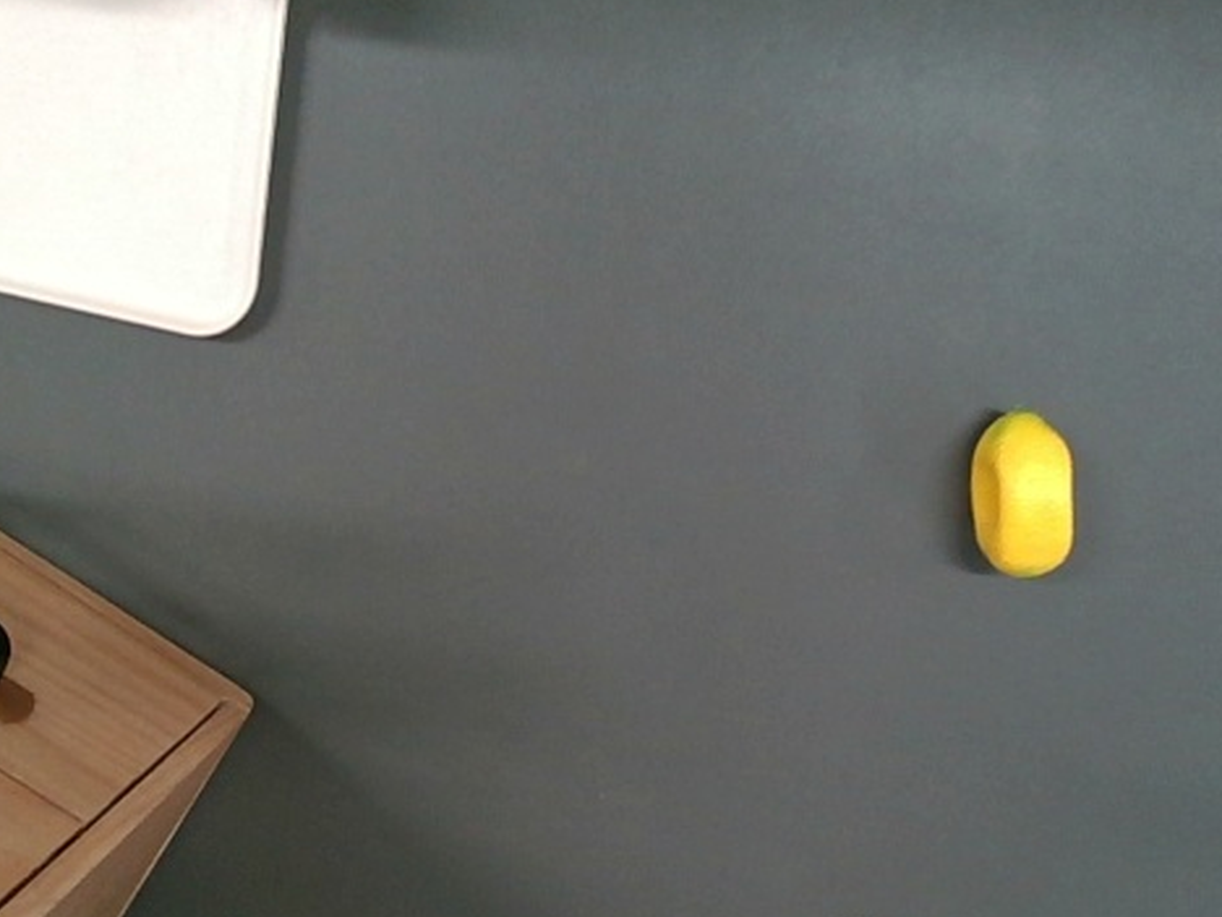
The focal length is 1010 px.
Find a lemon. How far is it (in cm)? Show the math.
Location: (1022, 458)
Edges: (1022, 411), (1022, 576)
Size in the image = 576 - 411 = 165 px
Actual size ≈ 8.2 cm
Depth = focal length * actual size / size in the image = 1010 * 8.2 / 165 = 50.2 cm
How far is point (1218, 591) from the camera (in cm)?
54.7
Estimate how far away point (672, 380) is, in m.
0.532
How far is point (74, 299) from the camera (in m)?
0.537
